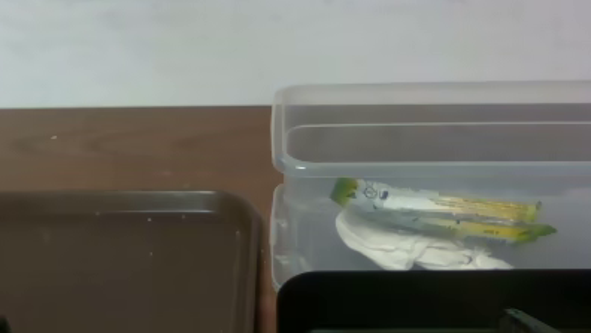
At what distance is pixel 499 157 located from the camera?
405 millimetres

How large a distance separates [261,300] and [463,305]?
0.416ft

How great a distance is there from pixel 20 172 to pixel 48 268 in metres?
0.17

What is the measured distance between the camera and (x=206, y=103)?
0.62 meters

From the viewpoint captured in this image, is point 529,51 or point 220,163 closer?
point 220,163

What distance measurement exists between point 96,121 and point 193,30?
16.3 cm

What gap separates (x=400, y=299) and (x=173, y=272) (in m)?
0.16

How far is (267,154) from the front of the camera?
0.51 m

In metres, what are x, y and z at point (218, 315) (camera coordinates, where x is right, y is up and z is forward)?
(-0.051, -0.098, 0.312)

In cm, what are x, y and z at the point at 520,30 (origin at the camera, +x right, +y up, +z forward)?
(25.3, 15.4, 58.3)

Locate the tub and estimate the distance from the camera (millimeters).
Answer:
[487,150], 403 millimeters

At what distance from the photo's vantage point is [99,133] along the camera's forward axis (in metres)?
0.55

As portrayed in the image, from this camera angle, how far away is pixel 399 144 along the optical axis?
0.40 m

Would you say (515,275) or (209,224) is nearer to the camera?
(515,275)

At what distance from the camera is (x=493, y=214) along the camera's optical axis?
12.15 inches

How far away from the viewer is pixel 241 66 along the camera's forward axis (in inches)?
23.53

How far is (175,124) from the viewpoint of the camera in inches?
22.39

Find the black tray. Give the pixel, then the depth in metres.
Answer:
(369, 308), 0.303 metres

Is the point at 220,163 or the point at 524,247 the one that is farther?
the point at 220,163
